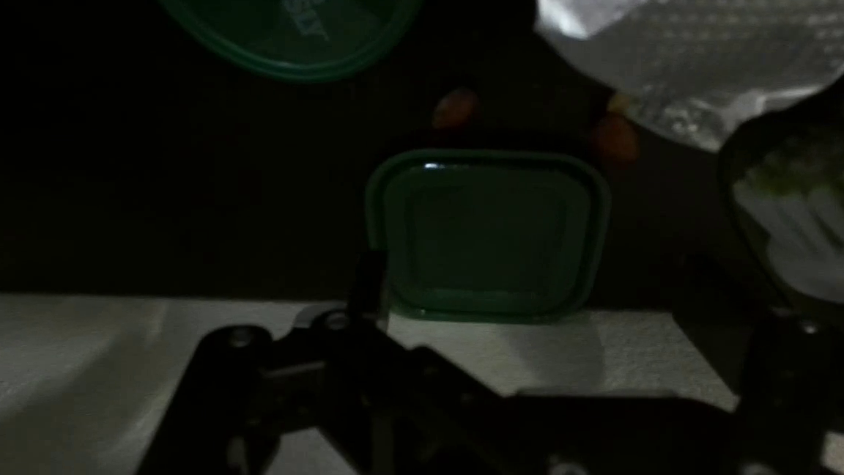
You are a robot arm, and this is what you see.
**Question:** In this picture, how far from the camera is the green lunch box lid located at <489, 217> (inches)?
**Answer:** 8.2 in

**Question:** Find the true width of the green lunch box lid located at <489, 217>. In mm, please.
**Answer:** 92 mm

